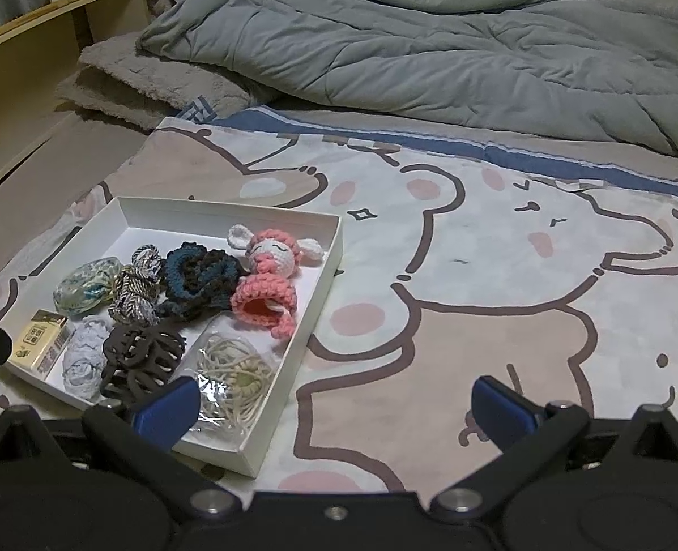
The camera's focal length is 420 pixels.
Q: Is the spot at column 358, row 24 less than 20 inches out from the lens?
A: no
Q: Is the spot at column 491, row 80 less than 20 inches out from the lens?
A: no
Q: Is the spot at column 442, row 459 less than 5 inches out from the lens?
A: no
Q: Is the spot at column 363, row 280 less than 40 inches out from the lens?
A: yes
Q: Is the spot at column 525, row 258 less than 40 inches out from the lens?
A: yes
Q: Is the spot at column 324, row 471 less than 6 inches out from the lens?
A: no
